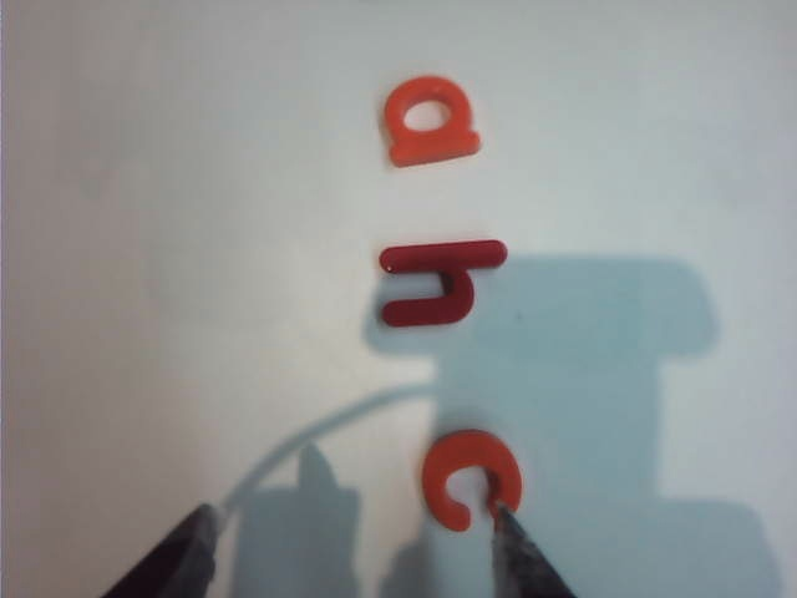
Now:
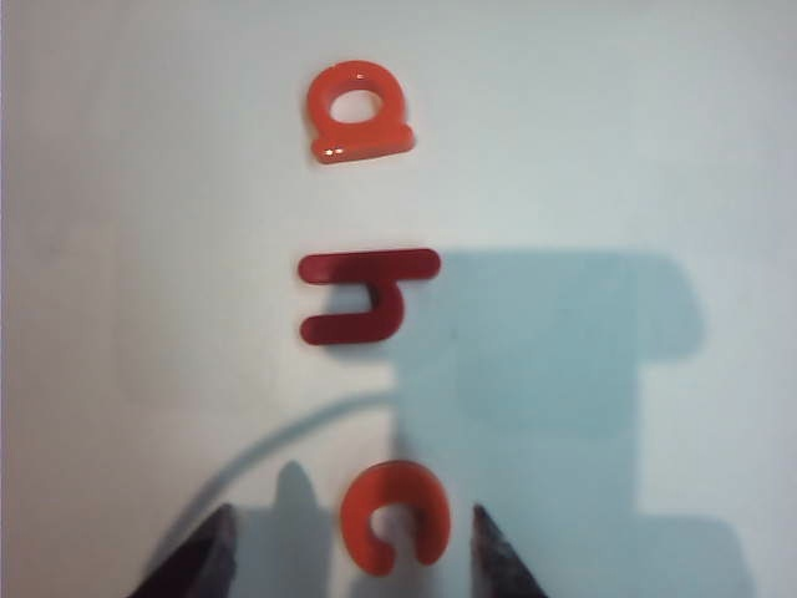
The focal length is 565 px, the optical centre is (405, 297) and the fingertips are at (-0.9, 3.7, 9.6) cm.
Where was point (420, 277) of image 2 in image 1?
[488, 265]
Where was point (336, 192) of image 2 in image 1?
[410, 191]
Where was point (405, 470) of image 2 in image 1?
[478, 437]
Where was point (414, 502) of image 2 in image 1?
[488, 466]
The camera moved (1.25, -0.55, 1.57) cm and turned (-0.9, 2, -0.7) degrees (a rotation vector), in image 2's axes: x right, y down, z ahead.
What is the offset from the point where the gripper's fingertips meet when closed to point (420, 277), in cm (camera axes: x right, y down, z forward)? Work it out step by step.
Match in image 1: (488, 265)
Lens distortion: small
With the camera's turn undone = (488, 265) rotated by (0.9, -2, 0.7) degrees = (468, 257)
Shift in x = 468 - 420 = 48 px
Pixels from centre = 468 - 405 = 63 px
Depth = (focal length * move right - pixels from centre * move ahead) / shift = (565 * 1.25 - 63 * 1.57) / 48 = (706.25 - 98.91) / 48 = 607.34 / 48 = 12.7 cm
Right of the camera = (x - centre x) * depth / focal length = (420 - 405) * 12.7 / 565 = 0.3 cm
Down from the camera = (y - centre y) * depth / focal length = (277 - 297) * 12.7 / 565 = -0.4 cm
Offset = (right, down, depth) - fingertips = (0.3, -0.4, 12.7) - (-0.9, 3.7, 9.6) = (1.2, -4.1, 3.1) cm
Is that point where the fingertips would close? no
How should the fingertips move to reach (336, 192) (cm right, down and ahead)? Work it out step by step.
Match in image 1: (410, 191)
Lens distortion: small
With the camera's turn undone = (410, 191) rotated by (0.9, -2, 0.7) degrees = (392, 182)
Shift in x = 392 - 336 = 56 px
Pixels from centre = 392 - 405 = -13 px
Depth = (focal length * move right - pixels from centre * move ahead) / shift = (565 * 1.25 - (-13) * 1.57) / 56 = (706.25 - (-20.41)) / 56 = 726.66 / 56 = 13.0 cm
Right of the camera = (x - centre x) * depth / focal length = (336 - 405) * 13.0 / 565 = -1.6 cm
Down from the camera = (y - centre y) * depth / focal length = (192 - 297) * 13.0 / 565 = -2.4 cm
Offset = (right, down, depth) - fingertips = (-1.6, -2.4, 13.0) - (-0.9, 3.7, 9.6) = (-0.7, -6.1, 3.4) cm
Is that point where the fingertips would close? no
